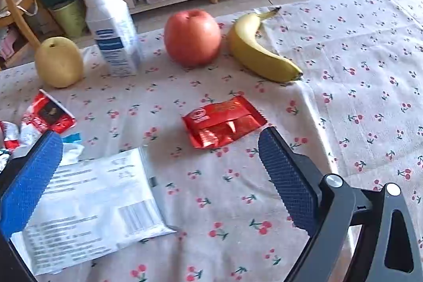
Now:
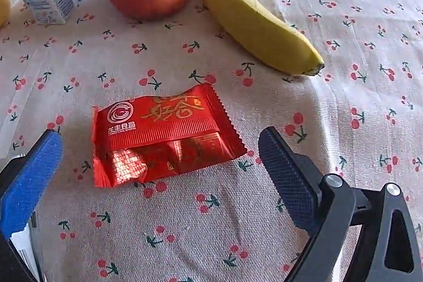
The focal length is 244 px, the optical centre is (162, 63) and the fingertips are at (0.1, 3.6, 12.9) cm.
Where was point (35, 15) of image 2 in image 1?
[112, 70]
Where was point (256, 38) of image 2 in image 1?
[263, 67]
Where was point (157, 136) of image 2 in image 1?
[221, 119]
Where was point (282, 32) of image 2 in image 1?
[277, 60]
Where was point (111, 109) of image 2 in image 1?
[192, 113]
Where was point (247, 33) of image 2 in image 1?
[257, 65]
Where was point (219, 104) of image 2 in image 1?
[249, 103]
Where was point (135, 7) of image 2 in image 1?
[189, 60]
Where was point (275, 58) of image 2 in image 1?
[275, 75]
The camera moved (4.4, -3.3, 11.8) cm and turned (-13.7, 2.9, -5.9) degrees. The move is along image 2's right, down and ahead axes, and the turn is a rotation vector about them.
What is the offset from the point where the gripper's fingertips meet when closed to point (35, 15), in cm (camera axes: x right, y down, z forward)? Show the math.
Same point in image 1: (112, 70)
Lens distortion: too large to triangulate
Estimated depth ≈ 22.5 cm
Right of the camera ≈ -13.1 cm
Down from the camera ≈ -5.0 cm
From the fingertips = (right, down, depth) − fingertips = (-13.1, -5.0, 22.5) − (0.1, 3.6, 12.9) = (-13.2, -8.6, 9.6) cm
Between the fingers? no
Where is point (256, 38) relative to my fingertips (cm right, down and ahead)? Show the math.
Same point in image 1: (263, 67)
Lens distortion: too large to triangulate
Estimated depth ≈ 15.0 cm
Right of the camera ≈ 6.1 cm
Down from the camera ≈ -1.6 cm
From the fingertips = (right, down, depth) − fingertips = (6.1, -1.6, 15.0) − (0.1, 3.6, 12.9) = (6.0, -5.2, 2.1) cm
Between the fingers? no
